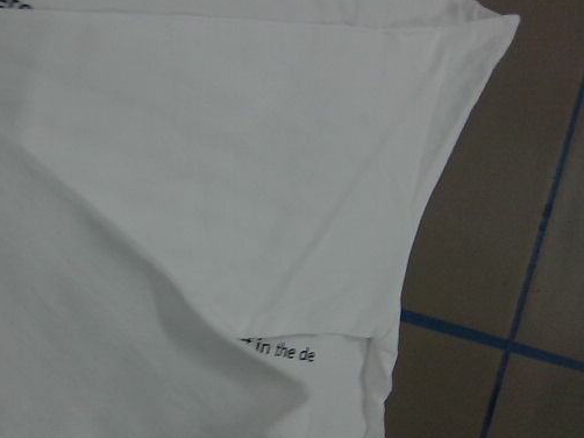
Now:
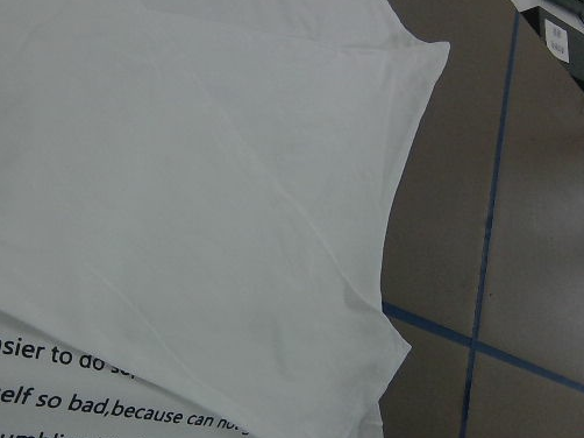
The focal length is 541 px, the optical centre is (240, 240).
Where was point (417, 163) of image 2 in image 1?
[464, 155]
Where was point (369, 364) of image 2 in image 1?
[380, 378]
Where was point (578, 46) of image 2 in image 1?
out of view
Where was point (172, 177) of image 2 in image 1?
[165, 201]
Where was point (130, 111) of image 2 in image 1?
[118, 132]
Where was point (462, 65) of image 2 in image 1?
[538, 32]
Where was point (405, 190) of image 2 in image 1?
[446, 187]
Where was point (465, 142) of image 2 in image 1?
[530, 125]
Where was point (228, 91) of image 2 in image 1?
[236, 96]
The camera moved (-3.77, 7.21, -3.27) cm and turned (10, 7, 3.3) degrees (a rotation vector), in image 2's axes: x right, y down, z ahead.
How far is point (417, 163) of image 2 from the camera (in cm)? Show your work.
Same point in image 1: (464, 155)
Lens distortion: small
With the camera's turn undone = (464, 155) rotated by (-10, -7, -3.3) degrees = (385, 241)
Parallax in y = 241 − 163 = 78 px
Pixels from centre = 241 − 240 = 1 px
Depth = (focal length × move down − pixels from centre × move ahead) / parallax = (541 × 7.21 − 1 × (-3.27)) / 78 = (3900.61 − (-3.27)) / 78 = 3903.88 / 78 = 50.0 cm
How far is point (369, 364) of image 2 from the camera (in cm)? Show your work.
Same point in image 1: (380, 378)
Lens distortion: small
With the camera's turn undone = (380, 378) rotated by (-10, -7, -3.3) degrees = (328, 472)
Parallax in y = 472 − 364 = 108 px
Pixels from centre = 472 − 240 = 232 px
Depth = (focal length × move down − pixels from centre × move ahead) / parallax = (541 × 7.21 − 232 × (-3.27)) / 108 = (3900.61 − (-758.64)) / 108 = 4659.25 / 108 = 43.1 cm
